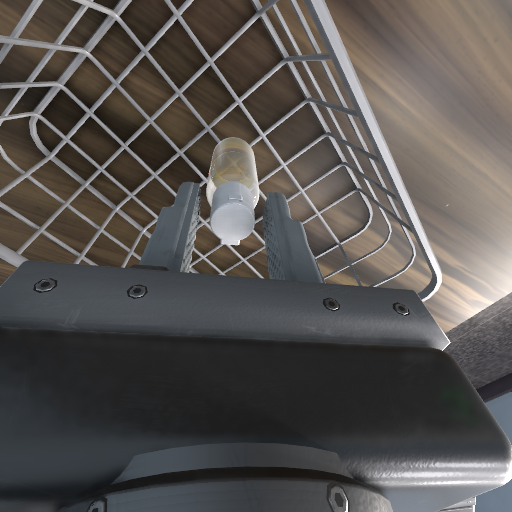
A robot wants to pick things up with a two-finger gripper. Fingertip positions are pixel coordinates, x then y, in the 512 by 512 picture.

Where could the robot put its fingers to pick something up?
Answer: [[194, 194], [269, 196]]

